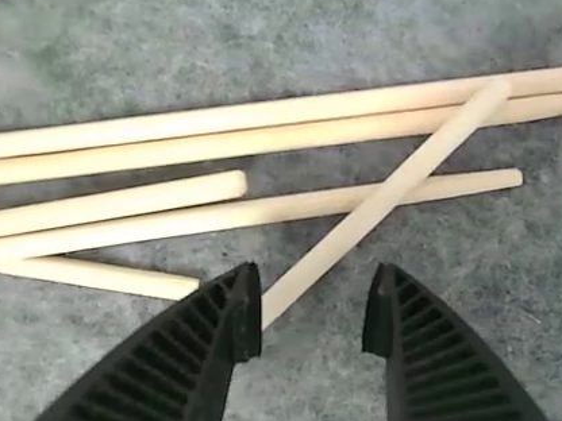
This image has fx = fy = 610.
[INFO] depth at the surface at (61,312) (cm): 14.3
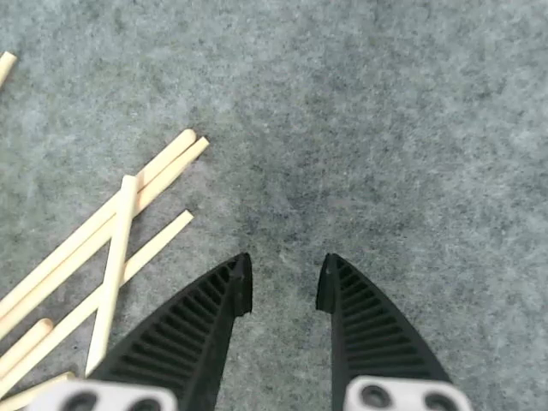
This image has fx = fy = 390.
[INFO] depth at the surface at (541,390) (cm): 13.1
